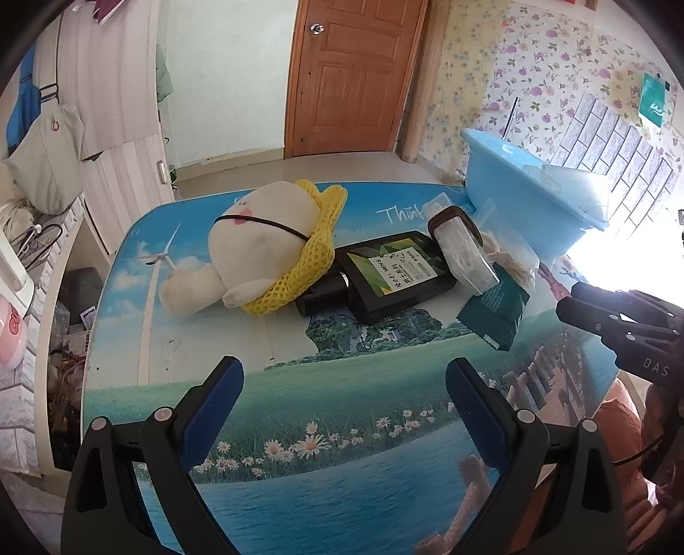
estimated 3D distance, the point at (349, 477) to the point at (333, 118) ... 179.6 cm
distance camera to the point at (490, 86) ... 102.4 cm
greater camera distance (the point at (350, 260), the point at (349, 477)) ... The point at (350, 260)
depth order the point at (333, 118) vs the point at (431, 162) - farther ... The point at (431, 162)
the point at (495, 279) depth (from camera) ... 17.9 cm
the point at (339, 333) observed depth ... 16.6 cm
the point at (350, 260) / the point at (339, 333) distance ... 4.9 cm
